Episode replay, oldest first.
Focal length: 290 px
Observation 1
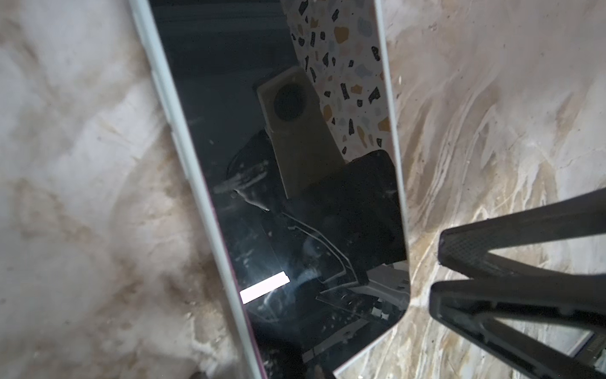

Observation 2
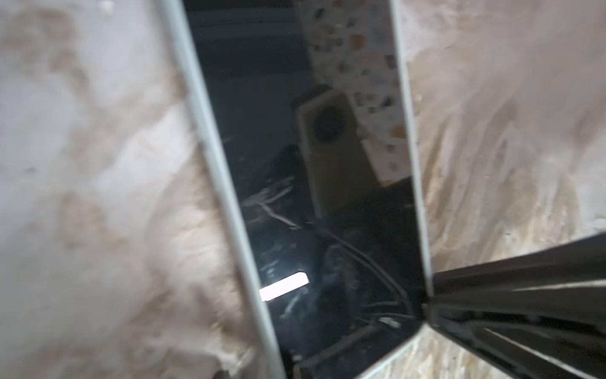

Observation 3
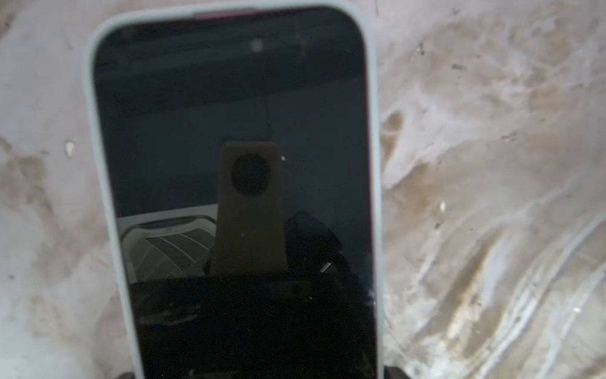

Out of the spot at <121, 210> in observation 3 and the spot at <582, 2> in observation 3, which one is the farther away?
The spot at <582, 2> in observation 3.
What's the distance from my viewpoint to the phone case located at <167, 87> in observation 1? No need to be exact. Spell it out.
Three inches.
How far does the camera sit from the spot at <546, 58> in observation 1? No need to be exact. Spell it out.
Eight inches.
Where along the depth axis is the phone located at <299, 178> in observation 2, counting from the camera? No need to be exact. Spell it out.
Four inches.
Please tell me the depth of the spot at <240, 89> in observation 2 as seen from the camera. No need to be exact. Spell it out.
Three inches.
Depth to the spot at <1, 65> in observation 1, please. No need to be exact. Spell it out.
Two inches.
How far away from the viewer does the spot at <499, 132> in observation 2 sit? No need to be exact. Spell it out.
Seven inches.
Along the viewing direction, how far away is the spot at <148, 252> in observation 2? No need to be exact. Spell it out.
Three inches.
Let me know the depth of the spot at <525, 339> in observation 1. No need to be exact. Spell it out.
Four inches.
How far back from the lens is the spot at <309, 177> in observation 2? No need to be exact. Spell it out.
Four inches.
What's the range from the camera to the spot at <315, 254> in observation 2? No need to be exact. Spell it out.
Four inches.
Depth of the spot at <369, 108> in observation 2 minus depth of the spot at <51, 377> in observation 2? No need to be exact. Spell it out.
Two inches.
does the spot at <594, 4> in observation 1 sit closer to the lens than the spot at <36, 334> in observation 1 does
No.
